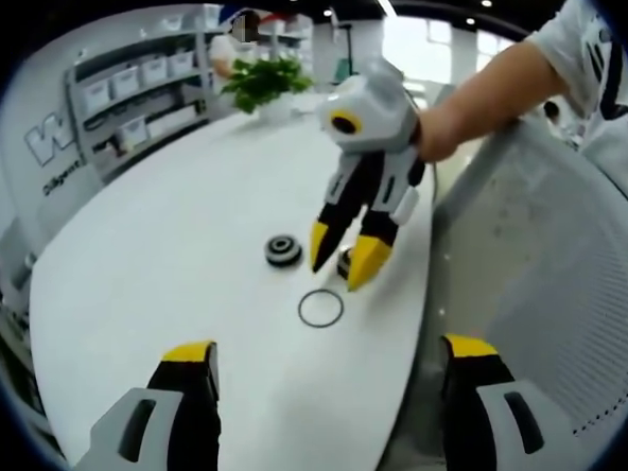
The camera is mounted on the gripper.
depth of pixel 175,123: 196.4 centimetres.
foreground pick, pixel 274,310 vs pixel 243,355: Pixel 243,355.
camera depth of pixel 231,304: 22.2 centimetres.
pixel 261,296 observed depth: 22.9 centimetres.
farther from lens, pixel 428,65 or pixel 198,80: Pixel 428,65.
